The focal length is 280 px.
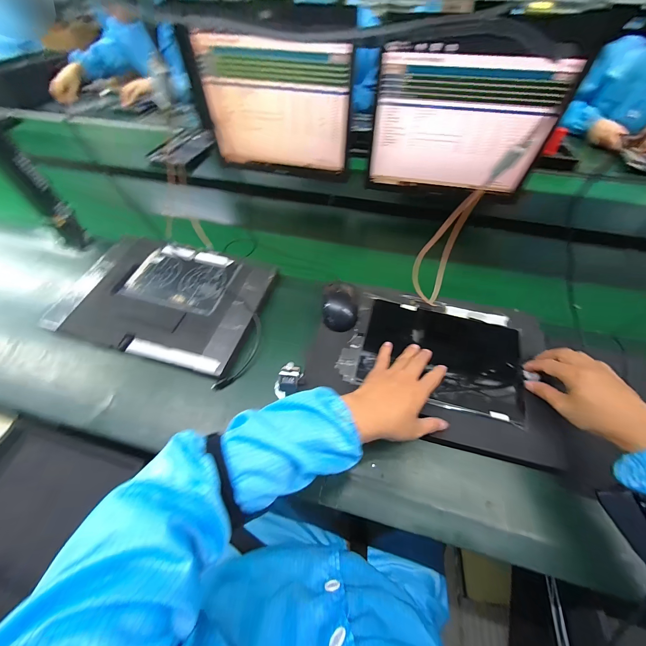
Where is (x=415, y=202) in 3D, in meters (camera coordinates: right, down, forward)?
(0.244, -0.318, 0.742)

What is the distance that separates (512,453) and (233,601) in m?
0.406

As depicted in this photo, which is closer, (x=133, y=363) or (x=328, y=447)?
(x=328, y=447)

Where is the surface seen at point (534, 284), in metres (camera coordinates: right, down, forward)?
(0.425, -0.078, 0.562)

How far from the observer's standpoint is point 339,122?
63.8cm

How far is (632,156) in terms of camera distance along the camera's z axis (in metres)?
0.878

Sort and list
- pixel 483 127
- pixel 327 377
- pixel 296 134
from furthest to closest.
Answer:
1. pixel 296 134
2. pixel 483 127
3. pixel 327 377

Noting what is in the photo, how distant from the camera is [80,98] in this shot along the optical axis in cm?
125.5

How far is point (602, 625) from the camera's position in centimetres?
38.1

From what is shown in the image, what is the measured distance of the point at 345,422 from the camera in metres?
0.315

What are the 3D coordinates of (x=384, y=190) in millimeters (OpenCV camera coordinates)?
(163, -350, 740)

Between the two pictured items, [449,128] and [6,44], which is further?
[6,44]

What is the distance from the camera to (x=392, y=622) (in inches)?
13.20

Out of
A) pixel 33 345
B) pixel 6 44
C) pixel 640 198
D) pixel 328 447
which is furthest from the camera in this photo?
pixel 6 44

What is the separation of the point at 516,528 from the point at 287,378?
0.363 m

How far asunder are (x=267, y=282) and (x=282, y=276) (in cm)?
3.6

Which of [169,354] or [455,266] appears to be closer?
[169,354]

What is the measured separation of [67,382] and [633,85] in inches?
66.76

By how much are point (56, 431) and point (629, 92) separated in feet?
5.935

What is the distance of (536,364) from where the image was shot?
1.407ft

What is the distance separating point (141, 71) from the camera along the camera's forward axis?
1.451 metres

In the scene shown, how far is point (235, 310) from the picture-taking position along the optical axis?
52.6cm

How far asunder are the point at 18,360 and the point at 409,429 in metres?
0.679
